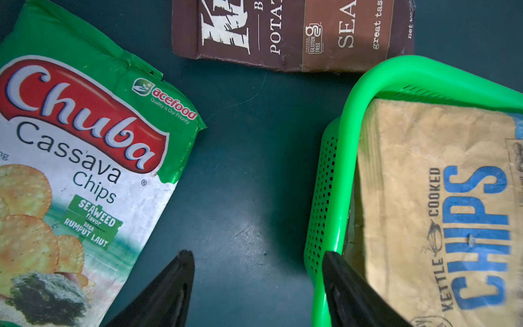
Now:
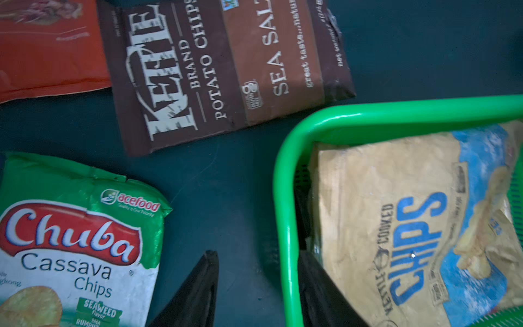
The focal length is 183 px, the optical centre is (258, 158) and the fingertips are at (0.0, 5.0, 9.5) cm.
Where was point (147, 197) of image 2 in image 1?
[184, 102]
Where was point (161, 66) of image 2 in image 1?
out of view
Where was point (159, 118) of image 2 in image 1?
[215, 25]
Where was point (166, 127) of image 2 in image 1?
[220, 38]
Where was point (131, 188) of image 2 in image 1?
[167, 88]
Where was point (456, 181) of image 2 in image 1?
[515, 158]
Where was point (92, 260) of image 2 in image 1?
[101, 156]
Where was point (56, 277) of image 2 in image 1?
[54, 162]
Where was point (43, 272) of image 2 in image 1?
[40, 152]
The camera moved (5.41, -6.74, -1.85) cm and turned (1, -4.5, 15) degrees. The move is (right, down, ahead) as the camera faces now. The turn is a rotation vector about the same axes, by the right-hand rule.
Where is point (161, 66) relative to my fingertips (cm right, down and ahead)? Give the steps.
Same point in image 1: out of view, so can't triangulate
Depth ≈ 21.3 cm
Right of the camera ≈ -11.3 cm
Down from the camera ≈ -10.0 cm
Offset = (right, down, depth) - fingertips = (-11.3, -10.0, 21.3) - (0.0, 5.0, 9.5) = (-11.3, -15.0, 11.8) cm
Would the fingertips close on that exact spot? no
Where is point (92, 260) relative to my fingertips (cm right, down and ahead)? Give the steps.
Same point in image 1: (101, 156)
Lens distortion: small, but non-square pixels can throw off triangulation
Depth ≈ 20.0 cm
Right of the camera ≈ -18.2 cm
Down from the camera ≈ 10.4 cm
Offset = (right, down, depth) - fingertips = (-18.2, 10.4, 20.0) - (0.0, 5.0, 9.5) = (-18.2, 5.4, 10.5) cm
Would the fingertips close on that exact spot? no
